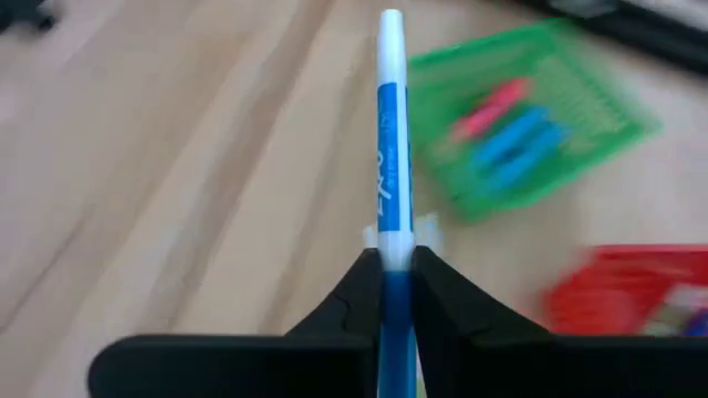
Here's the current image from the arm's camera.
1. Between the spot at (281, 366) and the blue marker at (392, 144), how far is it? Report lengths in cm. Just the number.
8.2
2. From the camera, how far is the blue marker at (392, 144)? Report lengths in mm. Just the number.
108
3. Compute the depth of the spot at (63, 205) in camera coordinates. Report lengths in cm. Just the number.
18.9
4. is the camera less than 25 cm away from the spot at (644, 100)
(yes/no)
No.
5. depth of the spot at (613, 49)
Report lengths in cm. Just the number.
36.3
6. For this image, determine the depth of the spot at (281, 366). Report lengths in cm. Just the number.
3.5
